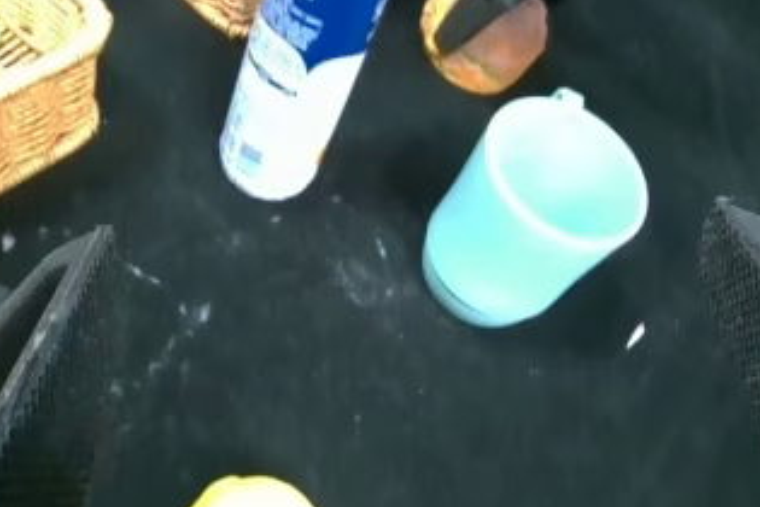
Query: In terms of width, is the light blue cup larger than 100 mm?
[a] No
[b] Yes
Result: a
Query: Tell me: right or left, which way does the light blue cup have to move to be centred across the width of the photo?
[a] left
[b] right
Result: a
